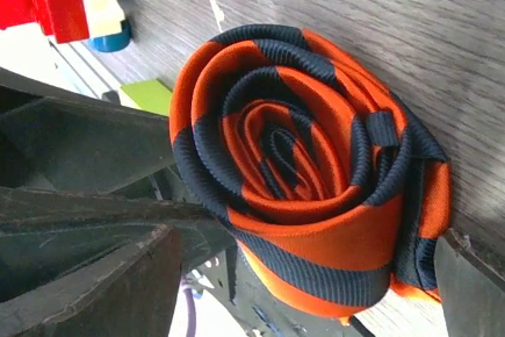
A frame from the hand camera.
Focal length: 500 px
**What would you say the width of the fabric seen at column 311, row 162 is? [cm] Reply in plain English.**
It's about 5.8 cm across.

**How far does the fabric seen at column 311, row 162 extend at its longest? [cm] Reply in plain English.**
10.3 cm, roughly.

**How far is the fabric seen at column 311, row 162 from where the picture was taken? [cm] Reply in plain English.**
About 14.3 cm.

